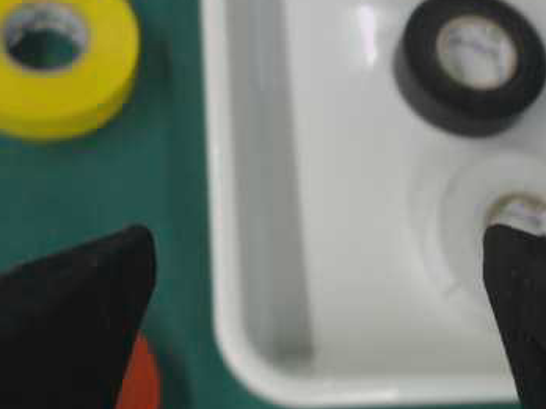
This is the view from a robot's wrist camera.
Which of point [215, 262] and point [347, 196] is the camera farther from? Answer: Point [347, 196] is the farther one.
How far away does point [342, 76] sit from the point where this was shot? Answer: 45.2 centimetres.
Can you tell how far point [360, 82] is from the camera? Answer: I'd estimate 45.2 centimetres.
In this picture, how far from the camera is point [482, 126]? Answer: About 43.7 centimetres.
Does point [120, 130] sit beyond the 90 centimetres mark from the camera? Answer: no
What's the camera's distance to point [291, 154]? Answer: The camera is 43.2 centimetres from point [291, 154].
